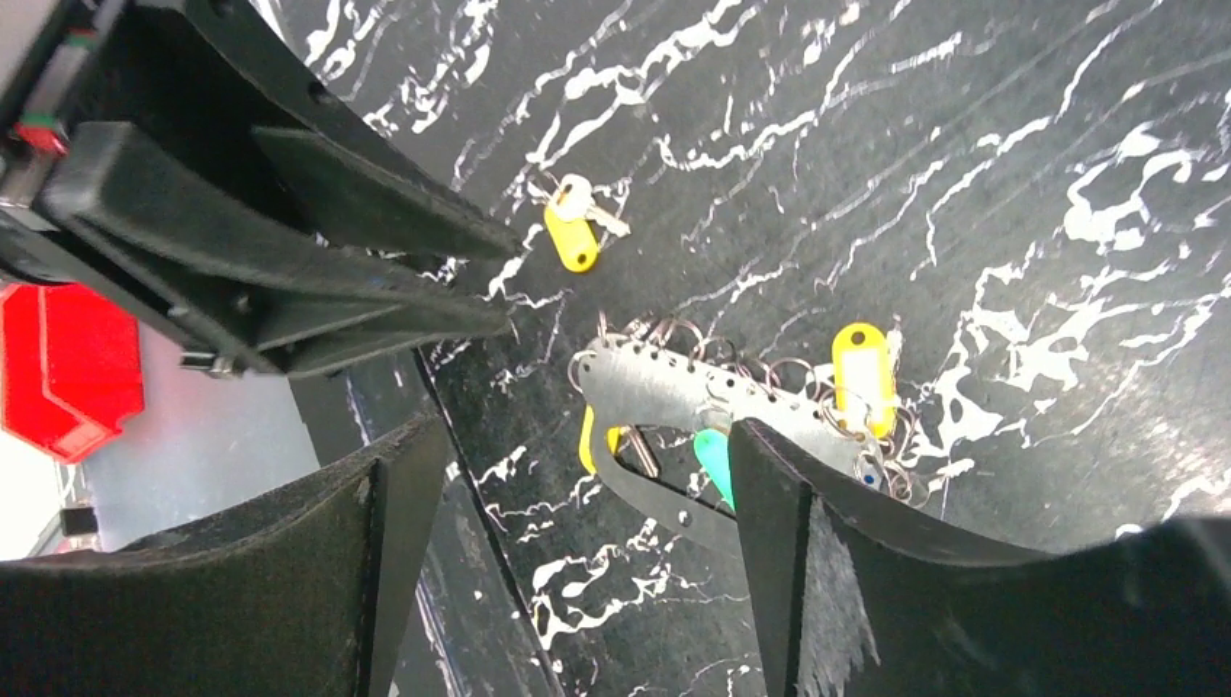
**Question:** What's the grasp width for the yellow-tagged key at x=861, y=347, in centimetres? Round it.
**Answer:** 2 centimetres

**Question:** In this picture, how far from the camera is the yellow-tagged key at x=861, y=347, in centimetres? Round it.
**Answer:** 26 centimetres

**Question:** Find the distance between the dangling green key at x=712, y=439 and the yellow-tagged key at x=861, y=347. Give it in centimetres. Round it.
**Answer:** 8 centimetres

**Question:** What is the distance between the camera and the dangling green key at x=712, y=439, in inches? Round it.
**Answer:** 11 inches

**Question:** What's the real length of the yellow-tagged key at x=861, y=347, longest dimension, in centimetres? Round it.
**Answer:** 4 centimetres

